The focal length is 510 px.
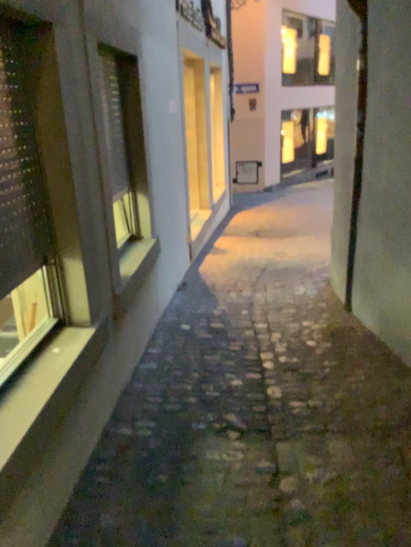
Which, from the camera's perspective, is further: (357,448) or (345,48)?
(345,48)

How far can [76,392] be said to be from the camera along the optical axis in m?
1.99

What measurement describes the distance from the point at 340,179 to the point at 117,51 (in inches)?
72.9

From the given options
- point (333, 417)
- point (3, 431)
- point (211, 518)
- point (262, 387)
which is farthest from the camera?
point (262, 387)

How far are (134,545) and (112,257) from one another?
130cm

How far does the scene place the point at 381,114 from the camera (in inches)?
119

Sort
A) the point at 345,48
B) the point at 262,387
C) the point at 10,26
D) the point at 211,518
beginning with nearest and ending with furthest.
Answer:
the point at 10,26 → the point at 211,518 → the point at 262,387 → the point at 345,48

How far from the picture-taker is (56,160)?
1907 millimetres

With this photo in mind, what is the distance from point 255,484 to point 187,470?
0.28 meters

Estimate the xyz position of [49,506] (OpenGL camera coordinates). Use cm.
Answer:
(-52, -77, -168)

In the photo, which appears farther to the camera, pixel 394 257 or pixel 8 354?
pixel 394 257

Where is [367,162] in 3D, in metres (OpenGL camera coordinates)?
(1.06, 0.73, -3.34)

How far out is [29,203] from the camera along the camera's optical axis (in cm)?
181

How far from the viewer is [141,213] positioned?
332 cm

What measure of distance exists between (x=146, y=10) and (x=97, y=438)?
2.74m

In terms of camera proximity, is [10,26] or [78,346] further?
[78,346]

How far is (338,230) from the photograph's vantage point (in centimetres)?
389

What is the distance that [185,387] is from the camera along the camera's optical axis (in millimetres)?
2755

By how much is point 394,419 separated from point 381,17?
2.19 m

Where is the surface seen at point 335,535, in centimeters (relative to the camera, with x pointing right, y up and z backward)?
(44, -89, -171)

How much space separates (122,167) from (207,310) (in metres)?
1.57

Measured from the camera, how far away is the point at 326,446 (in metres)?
2.21

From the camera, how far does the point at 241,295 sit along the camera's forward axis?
14.4 ft
